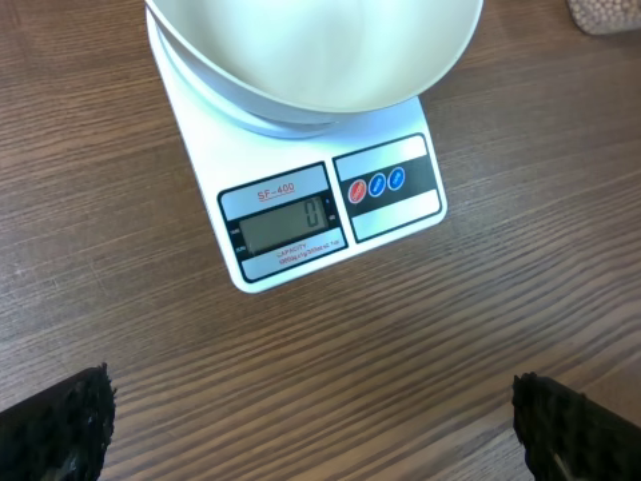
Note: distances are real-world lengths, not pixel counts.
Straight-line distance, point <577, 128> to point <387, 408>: 10.6 inches.
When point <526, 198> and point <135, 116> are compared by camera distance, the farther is point <526, 198>.
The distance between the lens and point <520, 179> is 13.0 inches.
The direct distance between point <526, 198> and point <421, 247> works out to 4.0 inches.
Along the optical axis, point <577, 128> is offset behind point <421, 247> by 2.0 inches.
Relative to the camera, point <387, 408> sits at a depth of 11.3 inches.
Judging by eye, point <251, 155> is 9.8 inches from the camera.
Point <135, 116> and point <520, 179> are 10.8 inches apart.
